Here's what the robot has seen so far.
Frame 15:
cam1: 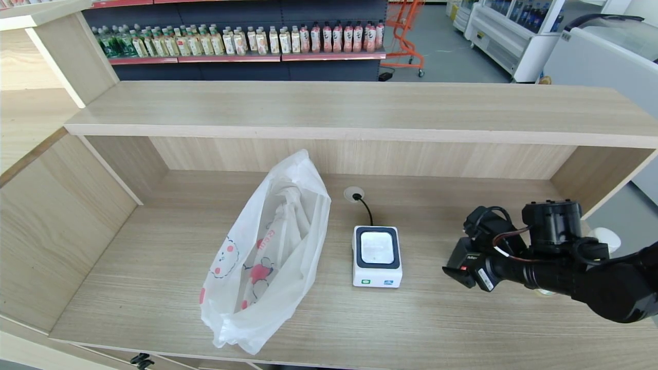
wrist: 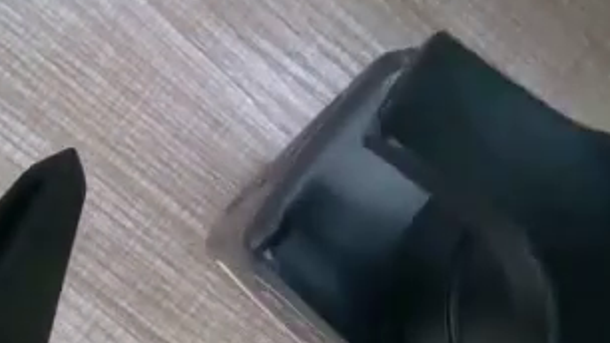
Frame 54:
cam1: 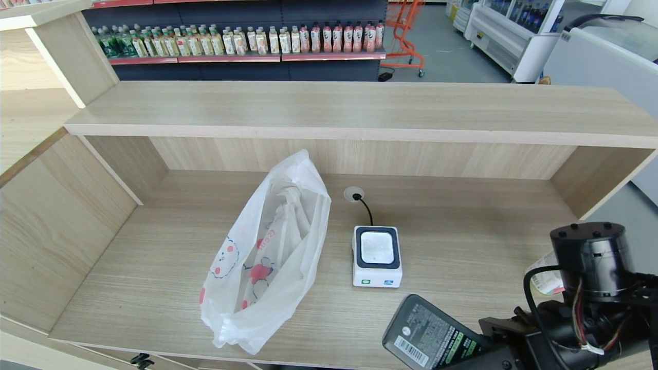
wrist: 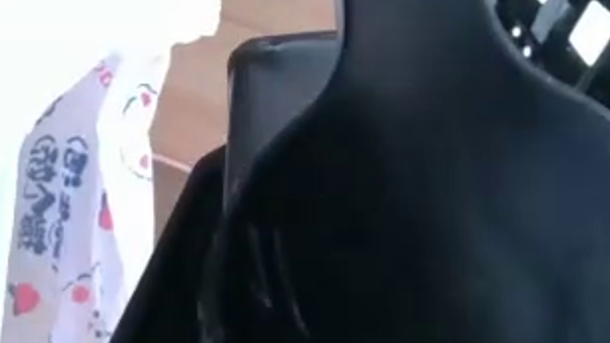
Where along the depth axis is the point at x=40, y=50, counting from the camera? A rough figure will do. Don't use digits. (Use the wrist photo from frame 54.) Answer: Thirty-two centimetres.
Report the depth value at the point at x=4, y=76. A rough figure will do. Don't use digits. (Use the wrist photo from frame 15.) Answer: Sixteen centimetres.
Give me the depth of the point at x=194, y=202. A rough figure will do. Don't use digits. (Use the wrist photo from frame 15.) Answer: Seventeen centimetres.
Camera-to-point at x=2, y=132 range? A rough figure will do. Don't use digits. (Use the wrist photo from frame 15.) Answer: Sixteen centimetres.
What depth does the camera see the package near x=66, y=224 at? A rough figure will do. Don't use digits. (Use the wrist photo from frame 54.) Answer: Forty-eight centimetres.
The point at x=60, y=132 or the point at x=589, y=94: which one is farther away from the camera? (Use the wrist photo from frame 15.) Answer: The point at x=589, y=94.
